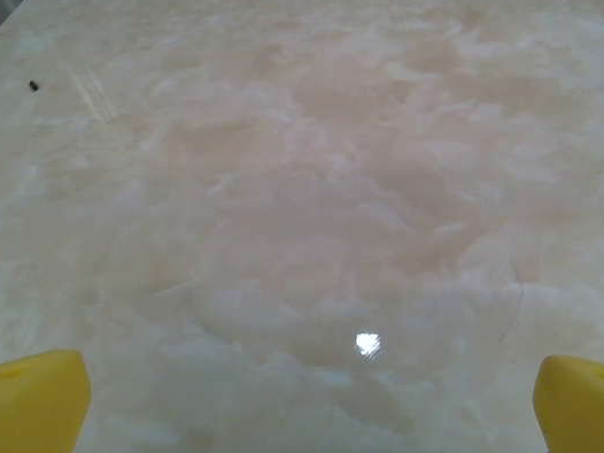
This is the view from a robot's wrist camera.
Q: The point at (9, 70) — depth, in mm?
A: 336 millimeters
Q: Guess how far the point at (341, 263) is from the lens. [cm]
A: 20.4 centimeters
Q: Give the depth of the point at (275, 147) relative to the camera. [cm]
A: 25.3 centimeters
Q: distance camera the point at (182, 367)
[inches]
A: 7.2 inches
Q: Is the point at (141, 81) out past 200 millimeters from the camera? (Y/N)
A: Y
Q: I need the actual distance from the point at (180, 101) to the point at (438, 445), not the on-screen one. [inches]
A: 9.4 inches
